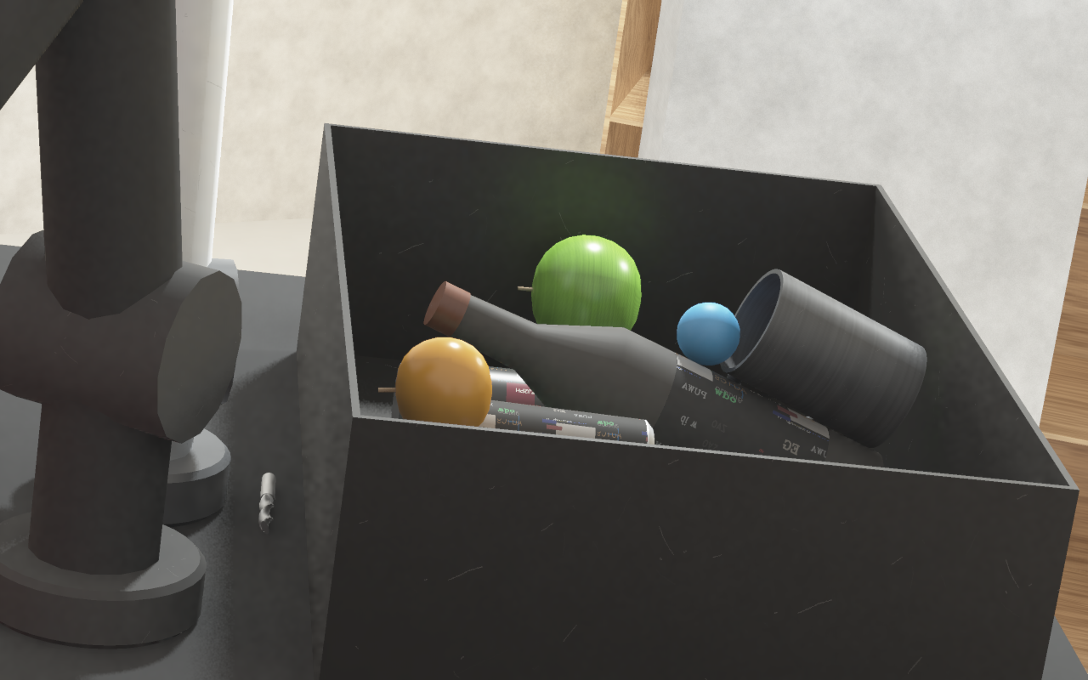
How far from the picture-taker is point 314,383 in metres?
2.156

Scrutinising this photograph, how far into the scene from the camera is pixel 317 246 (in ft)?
7.499

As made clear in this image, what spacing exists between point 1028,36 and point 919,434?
135.5cm

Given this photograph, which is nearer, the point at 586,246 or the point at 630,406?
the point at 630,406

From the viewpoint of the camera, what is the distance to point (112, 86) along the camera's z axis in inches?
69.35

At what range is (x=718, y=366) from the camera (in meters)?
2.441

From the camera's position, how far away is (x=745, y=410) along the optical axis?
2107mm

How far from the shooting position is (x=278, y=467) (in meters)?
2.188

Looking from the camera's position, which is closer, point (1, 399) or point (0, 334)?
point (0, 334)

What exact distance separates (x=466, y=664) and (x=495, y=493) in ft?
0.332

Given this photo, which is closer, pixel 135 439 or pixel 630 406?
pixel 135 439

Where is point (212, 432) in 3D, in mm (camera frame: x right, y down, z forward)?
(-220, 61, 2233)

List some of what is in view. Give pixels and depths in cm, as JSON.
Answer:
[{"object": "mug", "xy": [825, 359], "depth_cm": 209.9}, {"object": "ball", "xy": [708, 333], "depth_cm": 210.8}]

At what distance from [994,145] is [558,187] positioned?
1.222m

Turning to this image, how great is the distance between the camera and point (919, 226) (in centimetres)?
353.7

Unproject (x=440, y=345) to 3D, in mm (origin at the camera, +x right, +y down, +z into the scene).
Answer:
(-59, 3, 1921)

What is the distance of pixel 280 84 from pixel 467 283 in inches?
107.69

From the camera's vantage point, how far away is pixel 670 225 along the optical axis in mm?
2403
